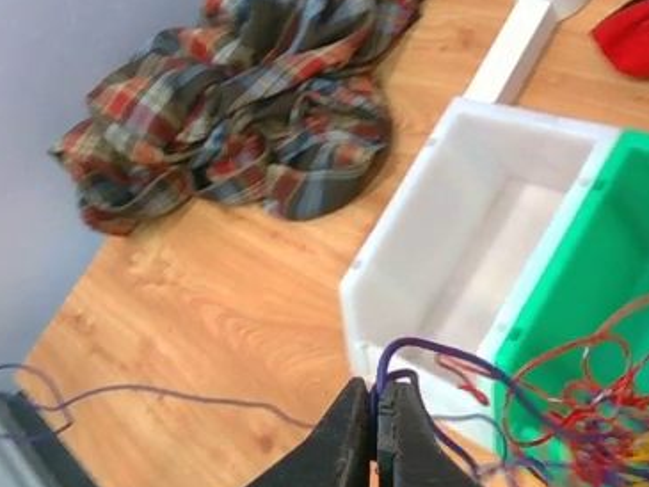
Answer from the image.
What's the z-distance of the surface at (175, 311) from the camera? (in inches) Answer: roughly 26.7 inches
Out of the surface at (29, 214) and the surface at (290, 221), which is closer in? Answer: the surface at (290, 221)
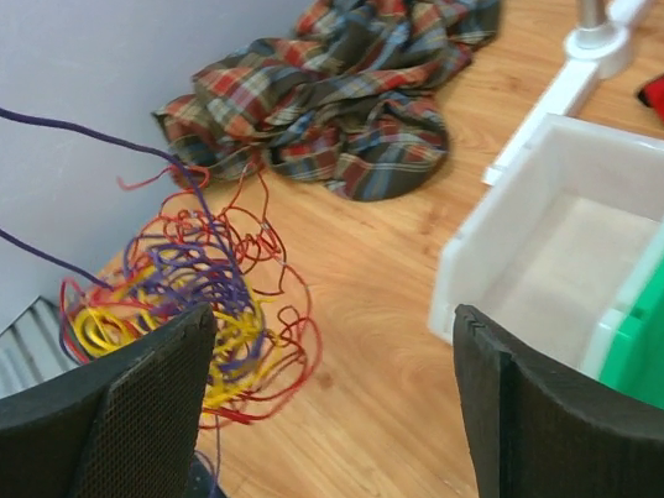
What's the z-distance of the surface at (658, 337) from the camera? (in inches) Answer: roughly 12.7 inches
Out of the surface at (350, 89) and the surface at (73, 426), which is closer in? Answer: the surface at (73, 426)
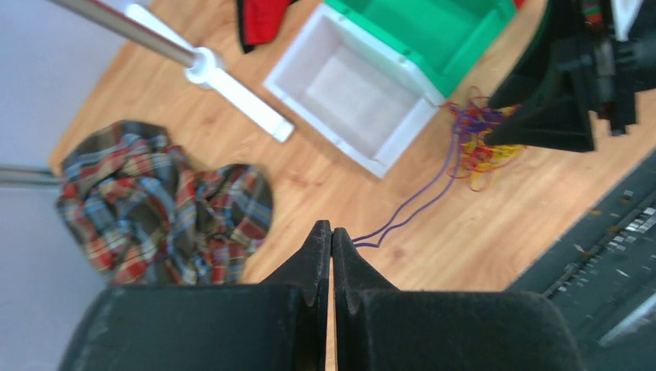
What's the z-distance of the surface at (530, 83) from the camera? (in inches) Answer: roughly 10.8 inches
Out of the surface at (369, 100) and the surface at (41, 64), which is closer in? Answer: the surface at (369, 100)
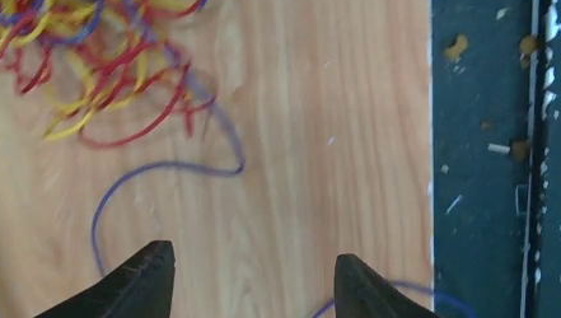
What's the z-distance of the surface at (244, 148) from the camera? (in inches) Answer: roughly 8.9 inches
